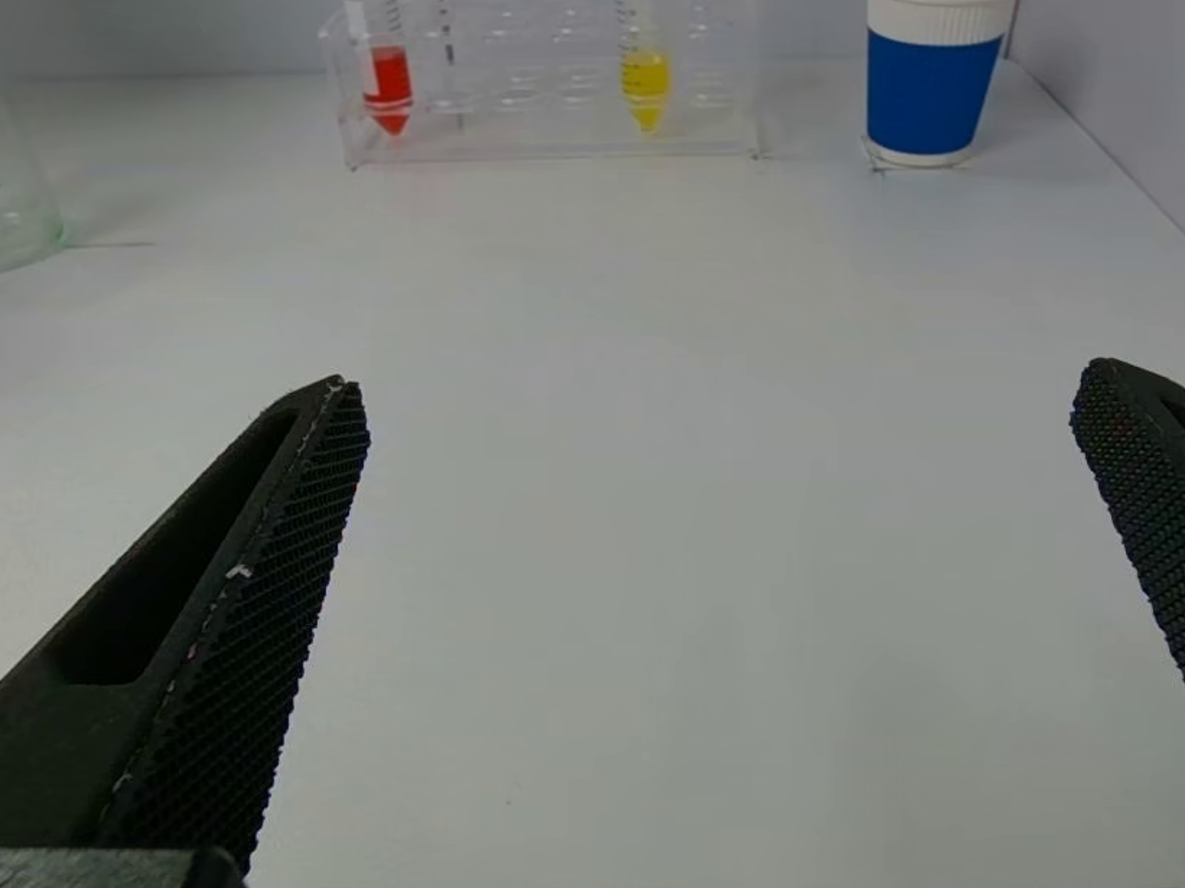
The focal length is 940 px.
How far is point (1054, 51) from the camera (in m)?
0.59
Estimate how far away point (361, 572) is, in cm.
28.7
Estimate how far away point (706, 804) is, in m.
0.22
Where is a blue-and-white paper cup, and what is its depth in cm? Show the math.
Pixel: (938, 3)
Opposite edges: (868, 64), (995, 64)
Size in pixels = 995 - 868 = 127 px
Physical size ≈ 6.2 cm
Distance from the camera = focal length * physical size / size in pixels = 940 * 6.2 / 127 = 45.9 cm
